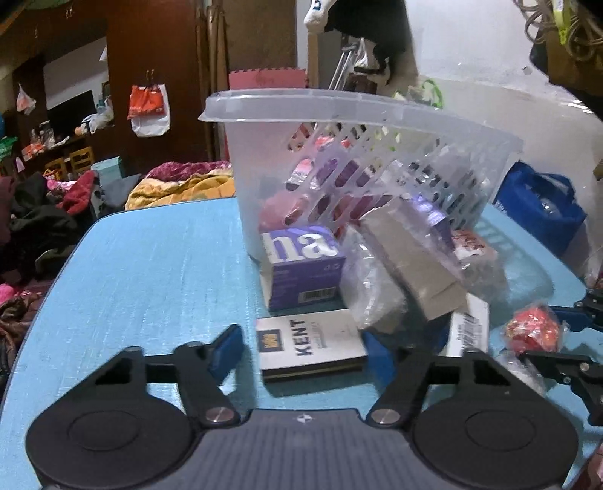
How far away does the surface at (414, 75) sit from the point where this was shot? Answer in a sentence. From the lens, the surface at (414, 75) is about 97.5cm away.
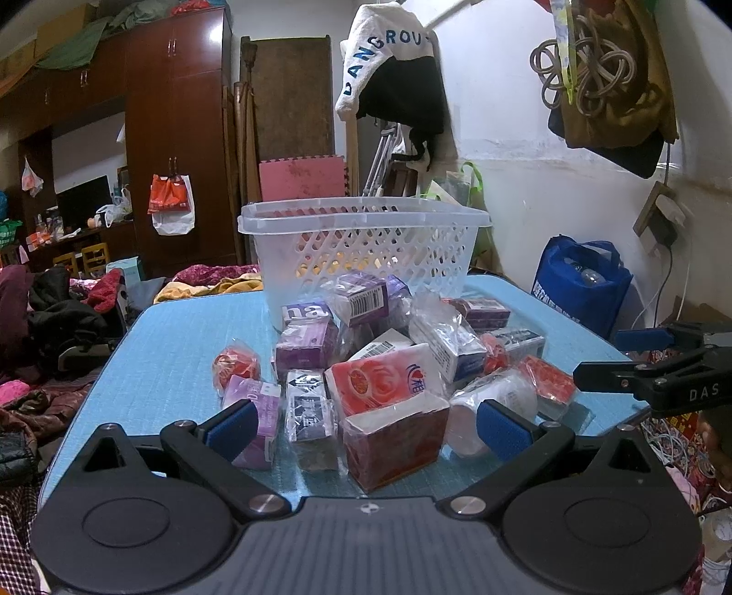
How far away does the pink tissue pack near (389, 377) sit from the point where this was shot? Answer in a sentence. From the lens, the pink tissue pack near (389, 377) is about 21.9cm away.
